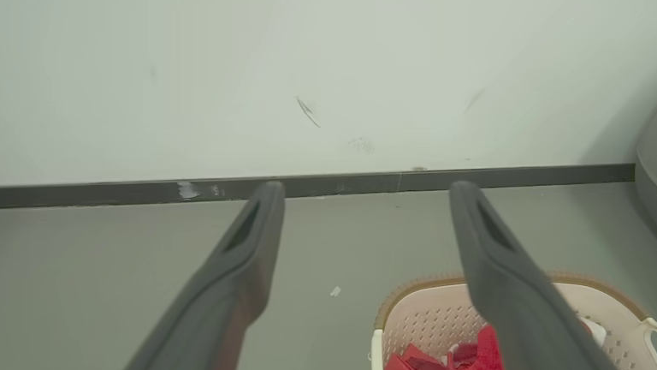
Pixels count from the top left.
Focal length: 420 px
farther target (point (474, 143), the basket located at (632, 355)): point (474, 143)
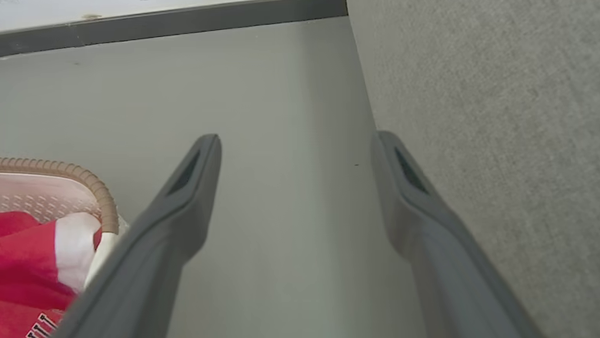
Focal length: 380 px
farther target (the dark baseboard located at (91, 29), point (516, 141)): the dark baseboard located at (91, 29)
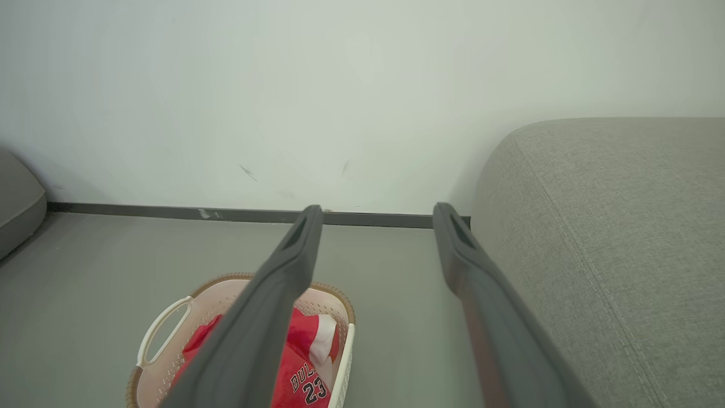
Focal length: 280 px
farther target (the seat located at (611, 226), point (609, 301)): the seat located at (611, 226)
